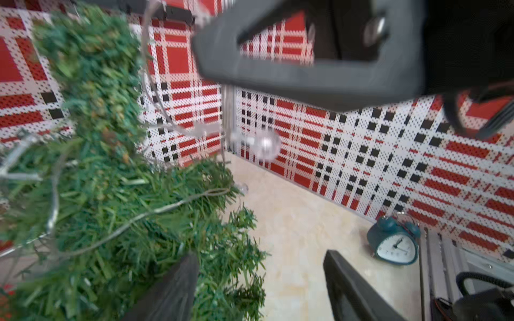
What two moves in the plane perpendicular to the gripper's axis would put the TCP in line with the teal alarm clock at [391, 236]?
29.0 cm to the right, then 23.5 cm down

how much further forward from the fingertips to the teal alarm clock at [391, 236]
roughly 21.9 cm

